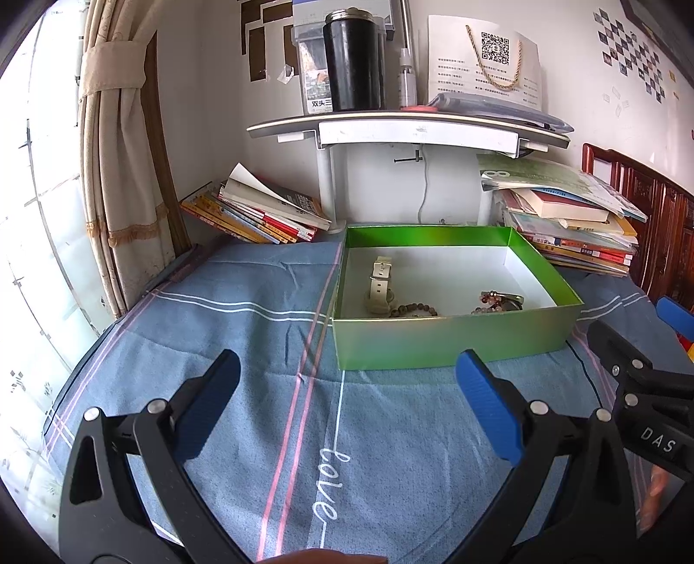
Compute the depth difference, the cream wristwatch at pixel column 381, row 286 minus the green open box at pixel column 456, row 343. Roughly is fine. 71 millimetres.
What distance separates pixel column 525, row 361 from the white shelf at pixel column 408, row 130? Roughly is fine. 298 millimetres.
Pixel column 201, row 427 vs the white shelf at pixel column 408, row 130: is the first one farther from the camera? True or false? False.
Of pixel column 374, row 154 and pixel column 525, row 361, which is a longer way from the camera? Pixel column 374, row 154.
